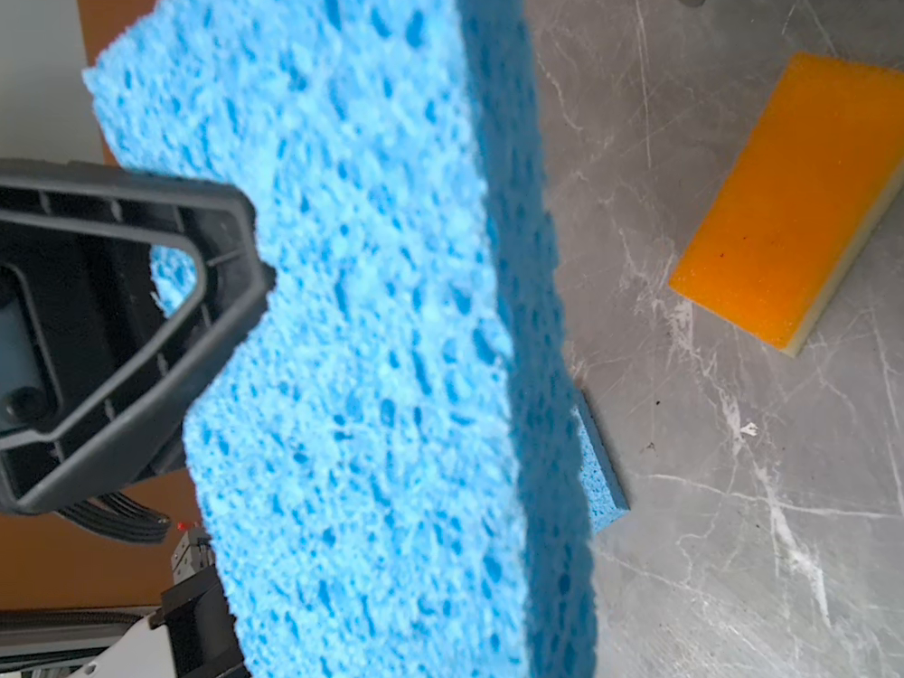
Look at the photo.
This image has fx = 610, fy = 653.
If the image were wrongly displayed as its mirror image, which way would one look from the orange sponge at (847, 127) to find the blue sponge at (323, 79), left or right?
right
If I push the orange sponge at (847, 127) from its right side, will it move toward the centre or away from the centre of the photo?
toward the centre
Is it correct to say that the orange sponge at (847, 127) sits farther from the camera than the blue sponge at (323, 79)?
yes
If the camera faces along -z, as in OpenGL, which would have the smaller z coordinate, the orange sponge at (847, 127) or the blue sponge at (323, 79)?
the orange sponge
